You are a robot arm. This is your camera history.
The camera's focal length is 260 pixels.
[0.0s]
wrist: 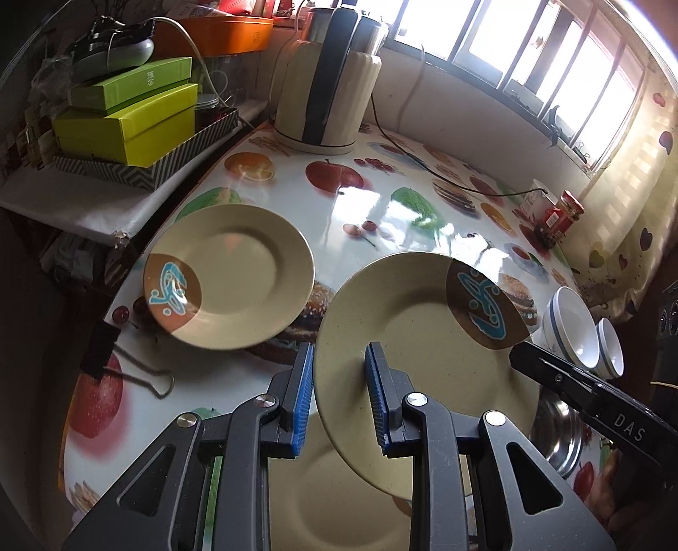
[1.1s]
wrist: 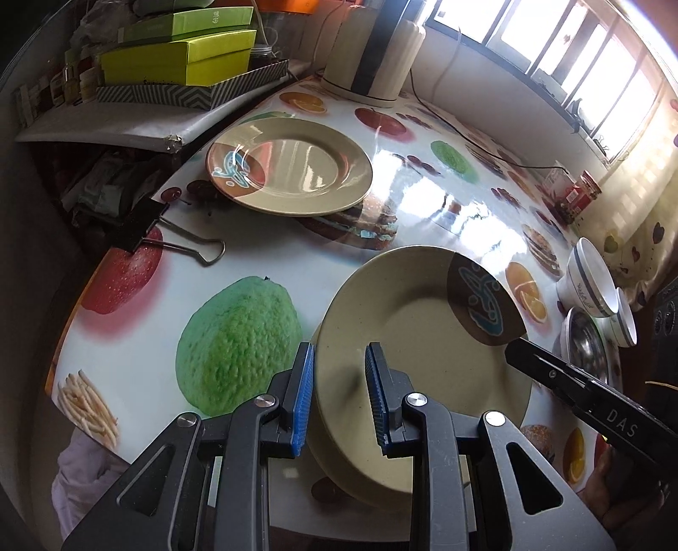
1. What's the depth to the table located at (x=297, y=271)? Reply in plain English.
The table located at (x=297, y=271) lies at roughly 17.1 centimetres from the camera.
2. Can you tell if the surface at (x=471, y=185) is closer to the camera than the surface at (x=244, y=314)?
Nope.
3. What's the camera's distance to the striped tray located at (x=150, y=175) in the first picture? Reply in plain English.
The range from the camera to the striped tray located at (x=150, y=175) in the first picture is 23.1 centimetres.
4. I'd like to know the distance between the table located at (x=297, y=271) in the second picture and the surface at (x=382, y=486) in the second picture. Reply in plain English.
The actual distance between the table located at (x=297, y=271) in the second picture and the surface at (x=382, y=486) in the second picture is close to 13.6 centimetres.
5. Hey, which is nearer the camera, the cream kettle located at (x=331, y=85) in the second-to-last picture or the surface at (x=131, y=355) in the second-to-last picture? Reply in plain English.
The cream kettle located at (x=331, y=85) in the second-to-last picture and the surface at (x=131, y=355) in the second-to-last picture differ in depth, and the closer of them is the surface at (x=131, y=355) in the second-to-last picture.
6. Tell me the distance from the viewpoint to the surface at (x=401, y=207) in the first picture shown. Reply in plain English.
The depth of the surface at (x=401, y=207) in the first picture shown is 33.7 centimetres.
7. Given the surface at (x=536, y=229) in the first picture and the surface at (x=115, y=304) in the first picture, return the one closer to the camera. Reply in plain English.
Of the surface at (x=536, y=229) in the first picture and the surface at (x=115, y=304) in the first picture, nearest the camera position is the surface at (x=115, y=304) in the first picture.
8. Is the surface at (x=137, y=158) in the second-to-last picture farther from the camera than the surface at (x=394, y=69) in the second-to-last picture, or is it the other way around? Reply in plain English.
Measured from the camera, the farther of the surface at (x=137, y=158) in the second-to-last picture and the surface at (x=394, y=69) in the second-to-last picture is the surface at (x=394, y=69) in the second-to-last picture.
